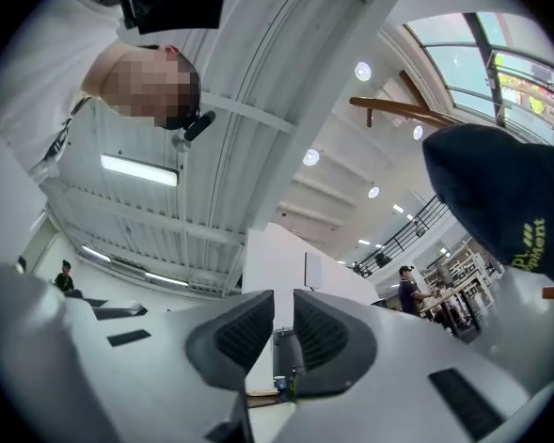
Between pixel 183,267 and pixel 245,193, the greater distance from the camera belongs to pixel 183,267.
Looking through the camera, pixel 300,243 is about 3.74 m away.
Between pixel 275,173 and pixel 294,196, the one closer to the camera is pixel 275,173.
